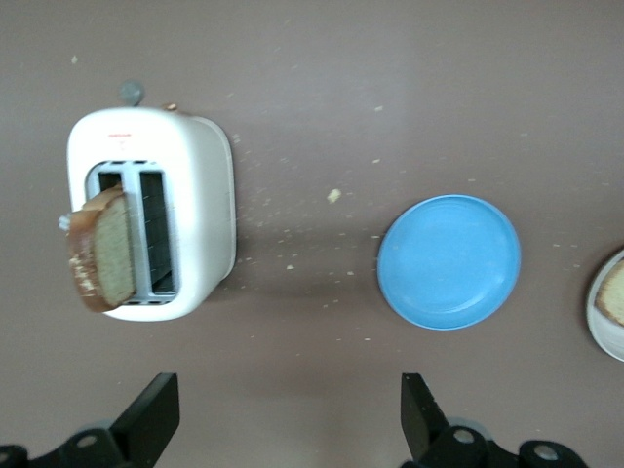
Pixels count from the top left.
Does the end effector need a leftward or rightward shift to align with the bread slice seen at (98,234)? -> left
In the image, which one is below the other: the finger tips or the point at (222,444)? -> the point at (222,444)
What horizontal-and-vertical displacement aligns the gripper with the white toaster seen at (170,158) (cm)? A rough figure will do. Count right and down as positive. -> [-13, -12]
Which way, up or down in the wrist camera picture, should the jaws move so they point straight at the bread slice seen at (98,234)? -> up
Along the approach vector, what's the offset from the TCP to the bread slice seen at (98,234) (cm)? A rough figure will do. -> 17
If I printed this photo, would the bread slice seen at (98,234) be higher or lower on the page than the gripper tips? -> higher
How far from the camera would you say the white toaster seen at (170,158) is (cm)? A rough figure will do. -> 37
